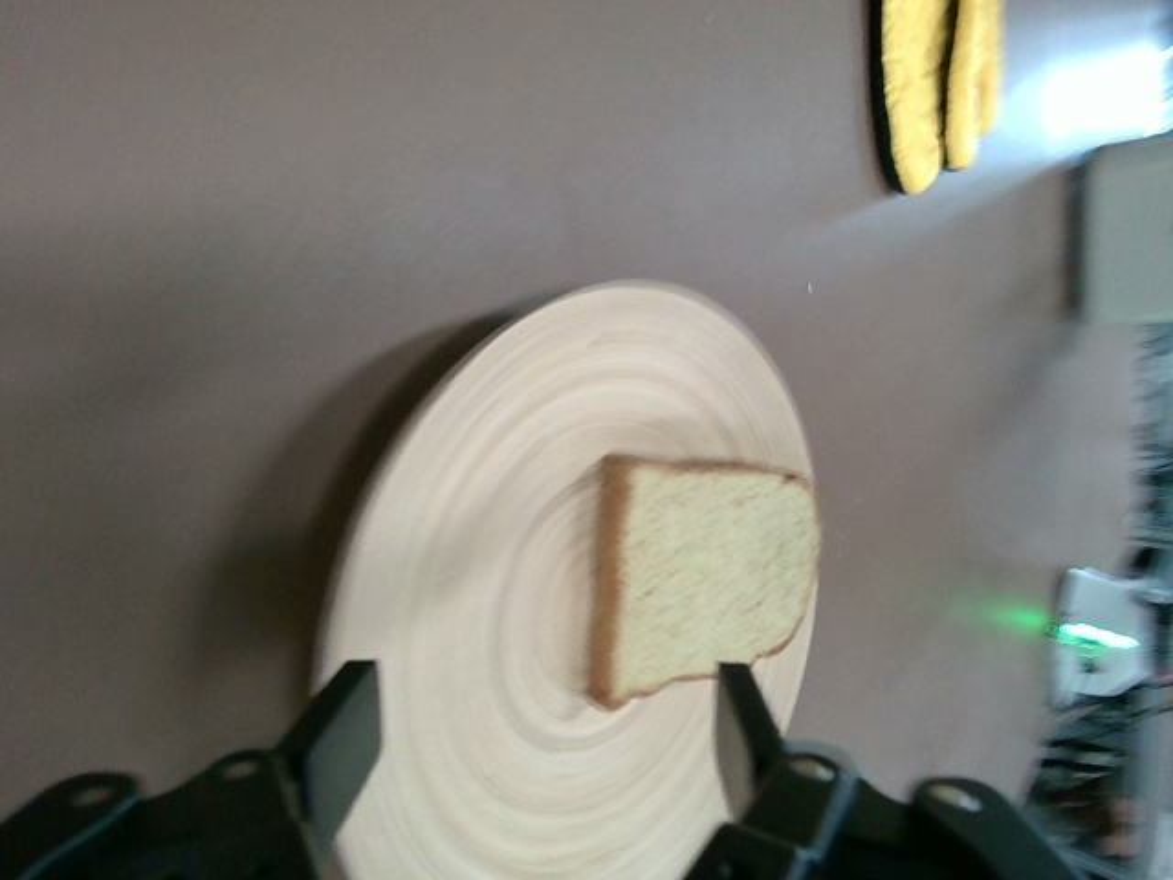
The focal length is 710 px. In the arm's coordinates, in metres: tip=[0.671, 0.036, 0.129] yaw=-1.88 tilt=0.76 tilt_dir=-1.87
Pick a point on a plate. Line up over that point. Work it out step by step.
Plate: at (477, 550)
Where the gripper would land: (357, 621)
Error right in the image ≈ 0.057 m
Error up in the image ≈ 0.013 m
Image right, in the arm's axes = (cos(yaw), sin(yaw)) = (cos(-1.88), sin(-1.88)) = (-0.304, -0.953)
Image up, in the arm's axes = (-sin(yaw), cos(yaw)) = (0.953, -0.304)
Move = error right × image right + error up × image up = 0.057 × (-0.304, -0.953) + 0.013 × (0.953, -0.304) = (-0.005, -0.058) m
Goal = tip + move = (0.671, 0.036) + (-0.005, -0.058) = (0.666, -0.022) m
Distance to move = √((-0.005)² + (-0.058)²) = 0.058 m
Lined up before moving (within 0.02 m)? 0.058 ≥ 0.02, so no
